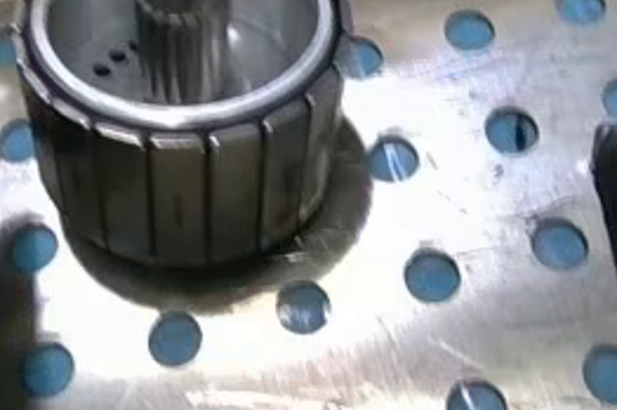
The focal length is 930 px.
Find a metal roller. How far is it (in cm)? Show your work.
Pixel: (175, 36)
Endpoints: (24, 91), (340, 91)
Size in the image = 340 − 24 = 316 px
Real size ≈ 2.9 cm
Distance from the camera = focal length × real size / size in the image = 930 × 2.9 / 316 = 8.5 cm
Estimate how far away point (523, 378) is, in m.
0.096
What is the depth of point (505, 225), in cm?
10.4
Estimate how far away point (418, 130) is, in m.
0.111
